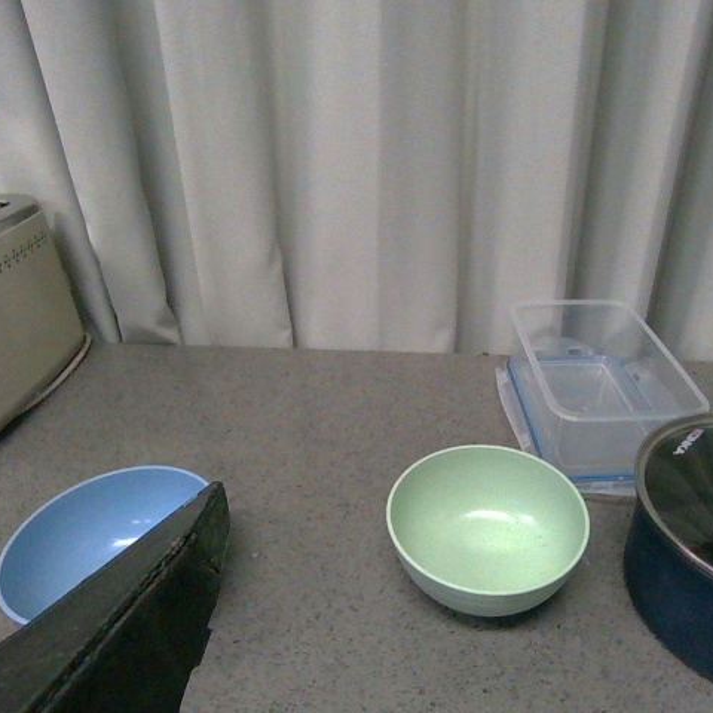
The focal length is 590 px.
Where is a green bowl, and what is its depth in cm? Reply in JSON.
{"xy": [489, 523], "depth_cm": 44.5}
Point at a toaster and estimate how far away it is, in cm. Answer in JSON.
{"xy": [11, 333], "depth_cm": 55.8}
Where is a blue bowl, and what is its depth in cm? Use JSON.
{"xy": [86, 526], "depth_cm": 42.0}
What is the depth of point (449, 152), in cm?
57.5
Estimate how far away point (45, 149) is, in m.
0.584
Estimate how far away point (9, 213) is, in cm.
55.9
